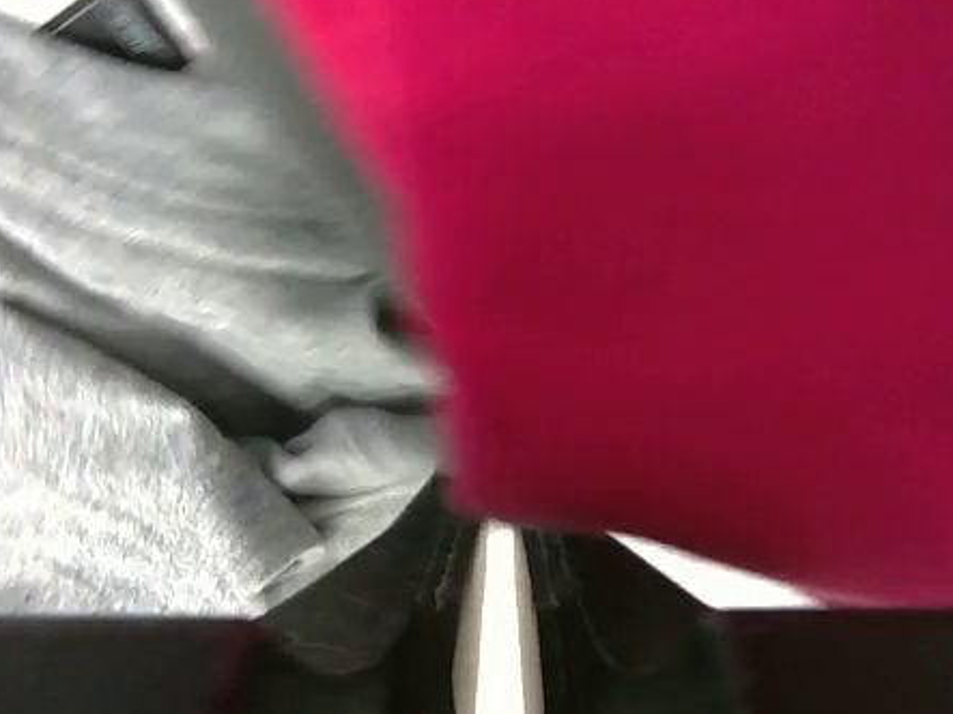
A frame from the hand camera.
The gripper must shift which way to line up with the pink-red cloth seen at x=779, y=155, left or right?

Confirmed: right.

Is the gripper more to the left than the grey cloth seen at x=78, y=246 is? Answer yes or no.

no

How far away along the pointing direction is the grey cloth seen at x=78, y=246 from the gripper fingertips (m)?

About 0.04 m, forward only.

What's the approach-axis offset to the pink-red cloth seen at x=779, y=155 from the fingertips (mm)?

8 mm.

